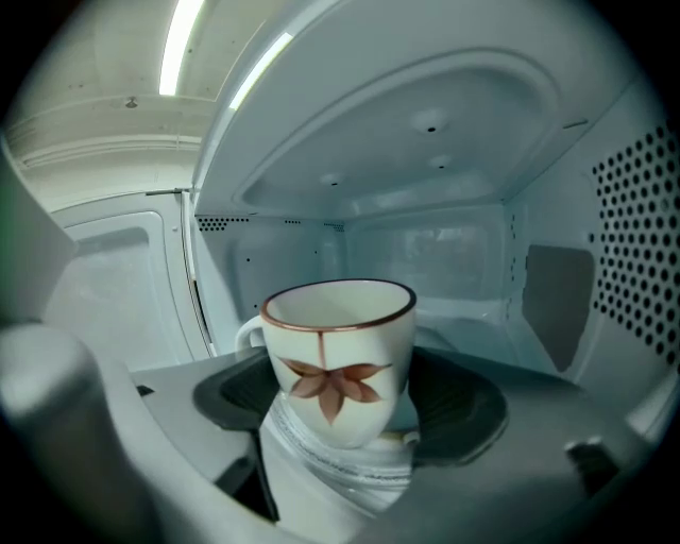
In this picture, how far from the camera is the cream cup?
4.8 centimetres.

